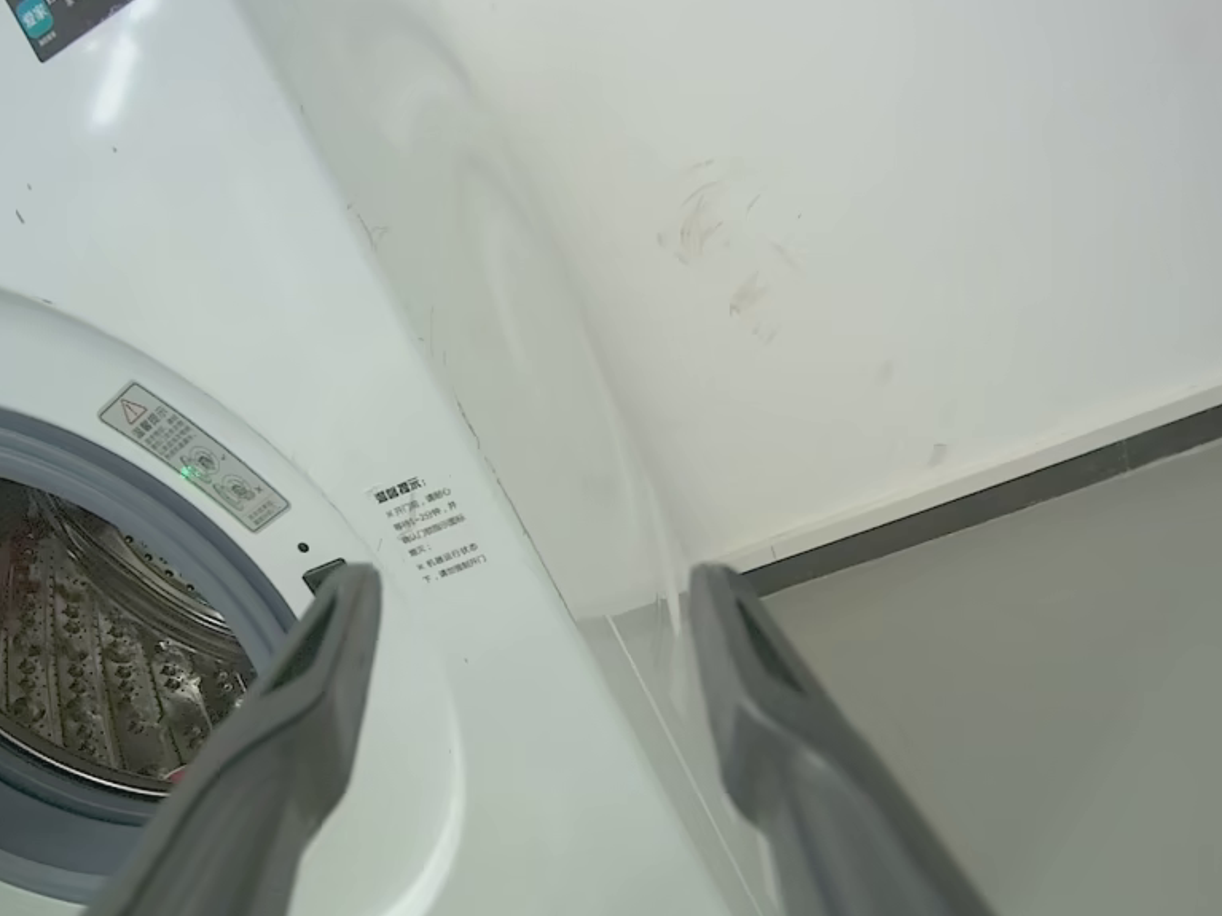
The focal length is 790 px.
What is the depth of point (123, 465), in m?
0.349
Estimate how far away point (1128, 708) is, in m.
0.658
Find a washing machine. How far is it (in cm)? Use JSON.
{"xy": [48, 325], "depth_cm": 31.5}
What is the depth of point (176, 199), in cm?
27.3
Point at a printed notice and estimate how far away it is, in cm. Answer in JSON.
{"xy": [139, 413], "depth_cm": 33.4}
